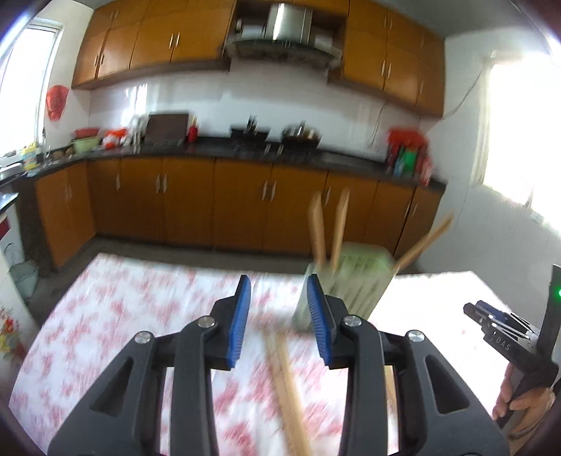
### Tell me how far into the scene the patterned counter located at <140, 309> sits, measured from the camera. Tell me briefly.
The depth is 1.0 feet.

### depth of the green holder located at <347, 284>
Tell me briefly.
Estimated at 0.9 feet.

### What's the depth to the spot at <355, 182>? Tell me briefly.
4.7 feet or so.

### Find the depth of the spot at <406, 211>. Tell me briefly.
Around 5.1 feet.

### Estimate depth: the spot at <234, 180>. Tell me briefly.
Somewhere near 4.4 feet.

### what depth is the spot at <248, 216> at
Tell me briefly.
4.8 feet or so.

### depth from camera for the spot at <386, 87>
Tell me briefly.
The depth is 4.3 feet.

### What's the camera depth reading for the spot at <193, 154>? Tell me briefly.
I'd estimate 4.1 feet.

